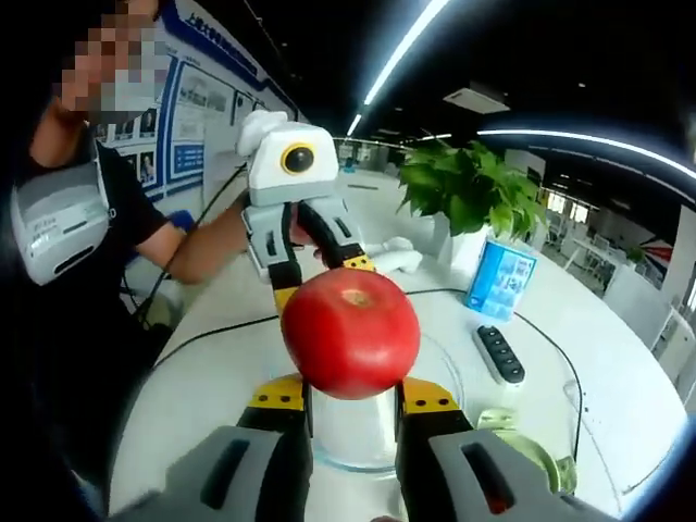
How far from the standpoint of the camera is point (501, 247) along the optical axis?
1.068 ft

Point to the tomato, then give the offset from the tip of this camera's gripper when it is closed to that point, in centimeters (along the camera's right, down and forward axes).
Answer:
(350, 332), offset (-1.4, -3.1, -4.2)

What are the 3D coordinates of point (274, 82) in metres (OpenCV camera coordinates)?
(-1.541, -3.397, 2.970)

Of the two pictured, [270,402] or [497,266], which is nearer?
[270,402]

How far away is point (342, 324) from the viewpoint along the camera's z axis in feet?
0.286

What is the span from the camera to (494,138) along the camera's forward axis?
4245 millimetres

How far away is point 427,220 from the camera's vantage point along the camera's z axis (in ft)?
3.230

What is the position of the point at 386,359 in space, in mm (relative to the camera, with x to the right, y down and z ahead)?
(11, 36, 84)

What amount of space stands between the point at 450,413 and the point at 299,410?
56mm

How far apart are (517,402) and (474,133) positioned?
5.973 meters

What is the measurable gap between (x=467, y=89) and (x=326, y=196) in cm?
387.6

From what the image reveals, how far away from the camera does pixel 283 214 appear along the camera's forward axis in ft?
0.604

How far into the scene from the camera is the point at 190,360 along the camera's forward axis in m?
0.210

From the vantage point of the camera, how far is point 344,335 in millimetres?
86

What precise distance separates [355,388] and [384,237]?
0.617m

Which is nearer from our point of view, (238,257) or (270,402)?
(270,402)

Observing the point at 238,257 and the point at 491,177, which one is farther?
the point at 238,257

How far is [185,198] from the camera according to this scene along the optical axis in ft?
5.121
